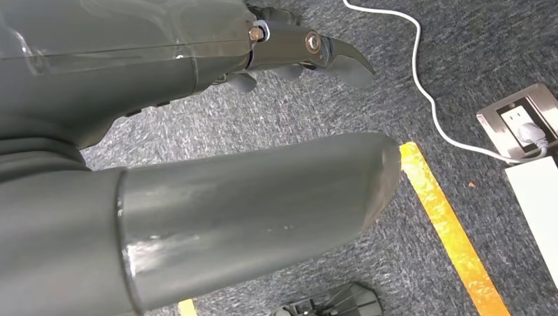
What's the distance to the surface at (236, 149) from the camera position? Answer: Roughly 82.9 centimeters
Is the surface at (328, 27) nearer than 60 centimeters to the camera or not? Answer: No
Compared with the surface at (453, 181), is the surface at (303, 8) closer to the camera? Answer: No
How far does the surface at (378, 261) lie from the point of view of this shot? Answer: Roughly 63.3 centimeters
